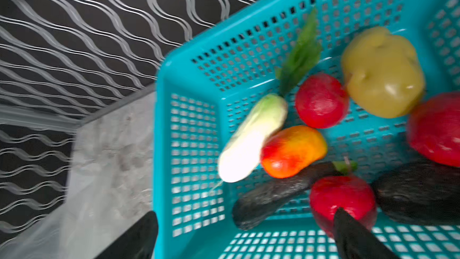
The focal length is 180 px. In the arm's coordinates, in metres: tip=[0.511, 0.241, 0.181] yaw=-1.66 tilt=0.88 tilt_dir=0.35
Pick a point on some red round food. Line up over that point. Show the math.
Red round food: at (336, 192)
Spot straight below the gripper: (298, 197)
Gap right in the picture: about 0.042 m
Gap up in the picture: about 0.009 m
Picture right, in the arm's axes = (cos(yaw), sin(yaw)) = (cos(-1.66), sin(-1.66)) = (-0.089, -0.996)
Picture up, in the arm's axes = (-sin(yaw), cos(yaw)) = (0.996, -0.089)
Move = gap right * picture right + gap up * picture up = 0.042 * (-0.089, -0.996) + 0.009 * (0.996, -0.089) = (0.005, -0.043) m
Target = tip + move = (0.511, 0.241) + (0.005, -0.043) = (0.516, 0.198) m
Length of the move = sqrt(0.005^2 + (-0.043)^2) = 0.043 m
Already lined up (within 0.02 m)? 0.043 >= 0.02, so no
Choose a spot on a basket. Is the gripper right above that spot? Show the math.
Basket: at (445, 5)
Spot straight below the gripper: (298, 197)
Gap right in the picture: about 0.161 m
Gap up in the picture: about 0.171 m
Picture right, in the arm's axes = (cos(yaw), sin(yaw)) = (cos(-1.66), sin(-1.66)) = (-0.089, -0.996)
Picture up, in the arm's axes = (-sin(yaw), cos(yaw)) = (0.996, -0.089)
Move = gap right * picture right + gap up * picture up = 0.161 * (-0.089, -0.996) + 0.171 * (0.996, -0.089) = (0.156, -0.176) m
Target = tip + move = (0.511, 0.241) + (0.156, -0.176) = (0.667, 0.065) m
Length of the move = sqrt(0.156^2 + (-0.176)^2) = 0.235 m
Lined up (within 0.02 m)? 0.235 >= 0.02, so no
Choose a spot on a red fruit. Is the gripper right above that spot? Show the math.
Red fruit: at (322, 99)
Spot straight below the gripper: (298, 197)
Gap right in the picture: about 0.041 m
Gap up in the picture: about 0.095 m
Picture right, in the arm's axes = (cos(yaw), sin(yaw)) = (cos(-1.66), sin(-1.66)) = (-0.089, -0.996)
Picture up, in the arm's axes = (-sin(yaw), cos(yaw)) = (0.996, -0.089)
Move = gap right * picture right + gap up * picture up = 0.041 * (-0.089, -0.996) + 0.095 * (0.996, -0.089) = (0.091, -0.049) m
Target = tip + move = (0.511, 0.241) + (0.091, -0.049) = (0.602, 0.192) m
Length of the move = sqrt(0.091^2 + (-0.049)^2) = 0.103 m
Lined up (within 0.02 m)? 0.103 >= 0.02, so no
